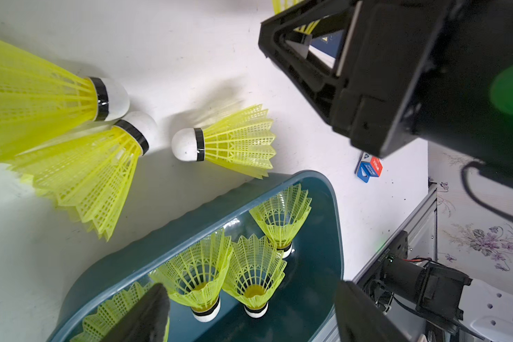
Relative to the TCP, is the storage box @ <331, 237> off to the right? (Y/N) Answer: Y
What is the depth value of the storage box @ <331, 237> (millimeters)? Answer: 254 mm.
